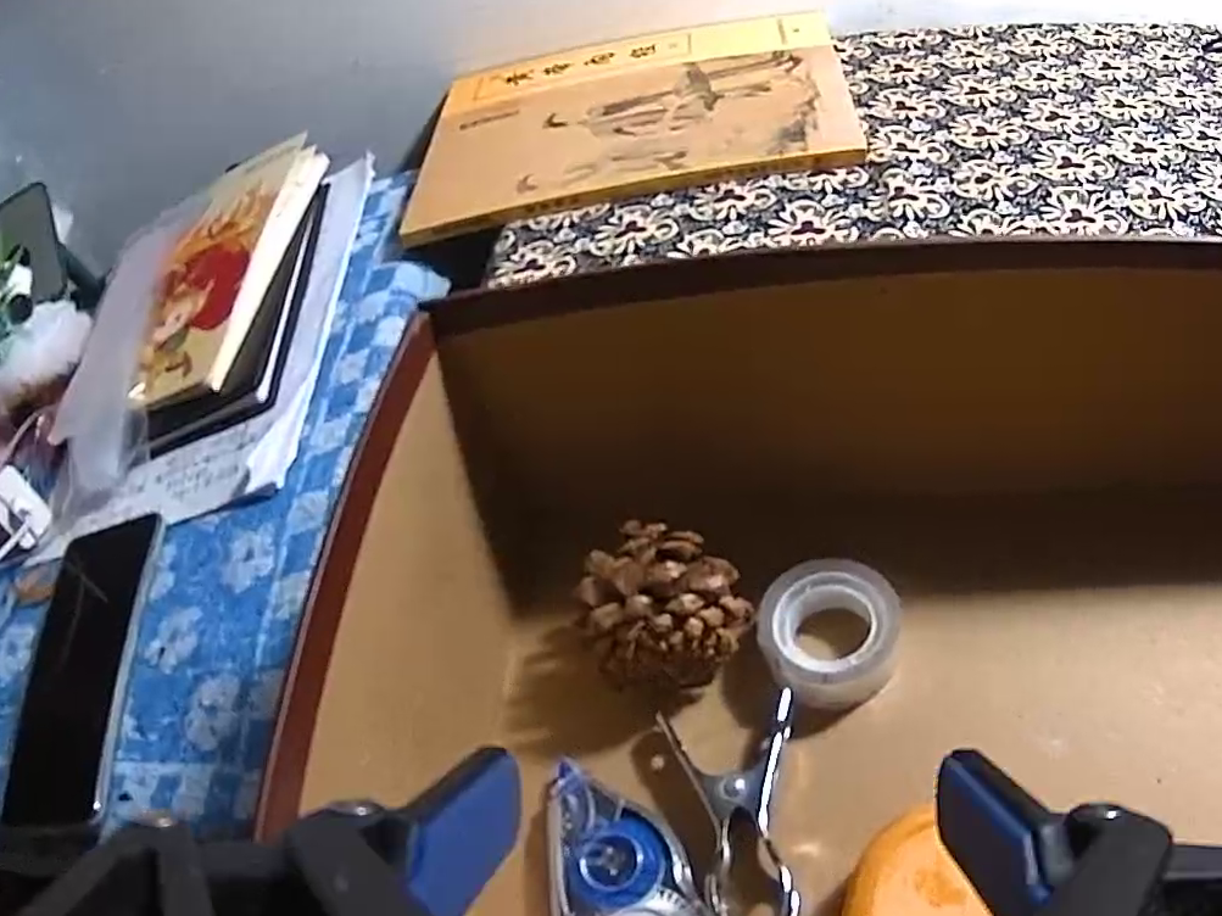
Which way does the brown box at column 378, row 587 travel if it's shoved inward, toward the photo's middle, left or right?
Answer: Right.
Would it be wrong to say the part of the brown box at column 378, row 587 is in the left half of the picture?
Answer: No.
